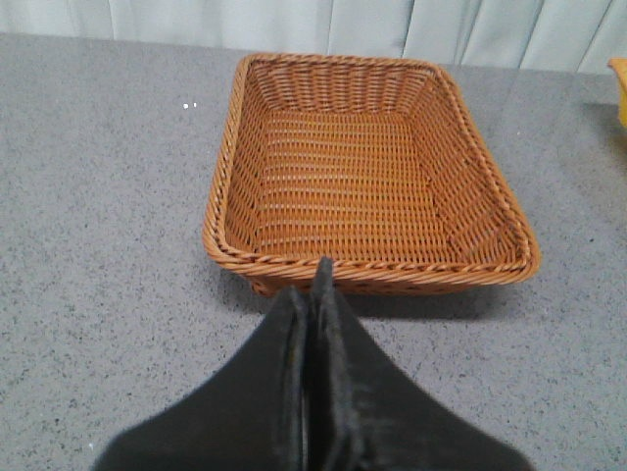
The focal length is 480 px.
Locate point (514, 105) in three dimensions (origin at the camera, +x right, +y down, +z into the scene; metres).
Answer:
(0.274, -0.148, 0.661)

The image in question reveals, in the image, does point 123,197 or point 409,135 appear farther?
point 409,135

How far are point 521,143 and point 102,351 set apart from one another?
50.4 cm

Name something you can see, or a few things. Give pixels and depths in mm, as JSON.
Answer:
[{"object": "brown basket", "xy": [234, 156], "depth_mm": 424}]

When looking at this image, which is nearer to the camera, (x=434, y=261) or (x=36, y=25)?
(x=434, y=261)

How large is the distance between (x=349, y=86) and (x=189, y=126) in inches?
7.63

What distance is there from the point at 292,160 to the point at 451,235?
0.18 metres

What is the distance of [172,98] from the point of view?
601 millimetres

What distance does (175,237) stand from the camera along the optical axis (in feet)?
1.38

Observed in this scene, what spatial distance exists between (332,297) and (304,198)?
13.81 inches

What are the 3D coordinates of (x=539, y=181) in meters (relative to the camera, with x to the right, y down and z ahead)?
(0.247, -0.036, 0.530)

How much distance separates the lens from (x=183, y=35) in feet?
2.35

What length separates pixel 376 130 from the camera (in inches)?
22.04

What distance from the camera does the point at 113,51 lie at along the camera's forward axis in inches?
27.13

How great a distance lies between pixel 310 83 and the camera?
0.57 meters

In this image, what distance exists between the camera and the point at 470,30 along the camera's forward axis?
0.72 meters

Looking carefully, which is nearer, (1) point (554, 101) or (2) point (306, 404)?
(2) point (306, 404)

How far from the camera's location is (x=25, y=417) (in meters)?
0.30
